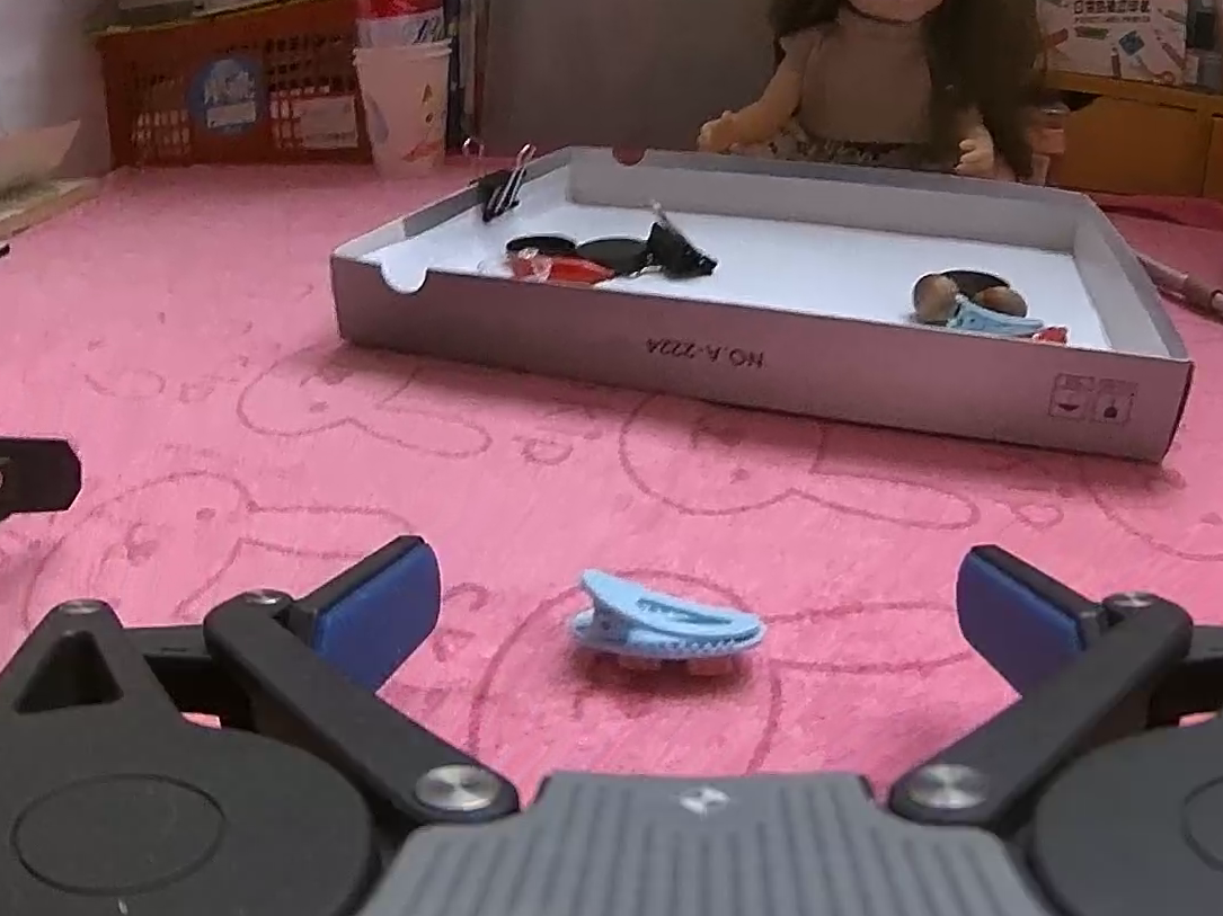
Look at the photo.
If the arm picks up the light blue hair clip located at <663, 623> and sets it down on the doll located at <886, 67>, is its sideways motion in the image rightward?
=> Yes
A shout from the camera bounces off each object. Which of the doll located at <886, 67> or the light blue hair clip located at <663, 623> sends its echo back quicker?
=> The light blue hair clip
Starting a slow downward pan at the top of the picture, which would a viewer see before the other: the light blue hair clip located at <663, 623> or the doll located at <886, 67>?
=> The doll
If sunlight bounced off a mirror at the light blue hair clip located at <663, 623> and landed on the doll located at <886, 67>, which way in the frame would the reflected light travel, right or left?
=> Right
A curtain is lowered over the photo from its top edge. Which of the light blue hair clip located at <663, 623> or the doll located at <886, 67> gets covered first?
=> The doll
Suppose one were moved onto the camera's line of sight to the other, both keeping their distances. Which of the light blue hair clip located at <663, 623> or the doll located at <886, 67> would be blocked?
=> The doll
